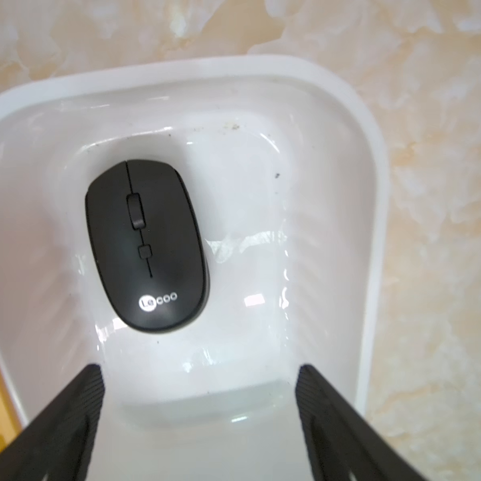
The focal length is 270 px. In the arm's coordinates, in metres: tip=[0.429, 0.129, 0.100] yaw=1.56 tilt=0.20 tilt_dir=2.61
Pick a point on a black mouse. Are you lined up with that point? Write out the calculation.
Black mouse: at (140, 216)
Going straight down, the gripper lands at: (193, 303)
Gap right in the image ≈ -0.025 m
Gap up in the image ≈ 0.045 m
Image right, in the arm's axes = (cos(yaw), sin(yaw)) = (cos(1.56), sin(1.56)) = (0.011, 1.000)
Image up, in the arm's axes = (-sin(yaw), cos(yaw)) = (-1.000, 0.011)
Move = gap right × image right + gap up × image up = -0.025 × (0.011, 1.000) + 0.045 × (-1.000, 0.011) = (-0.045, -0.025) m
Goal = tip + move = (0.429, 0.129) + (-0.045, -0.025) = (0.384, 0.104) m
Length of the move = √((-0.045)² + (-0.025)²) = 0.051 m
Lined up (within 0.02 m)? 0.051 ≥ 0.02, so no
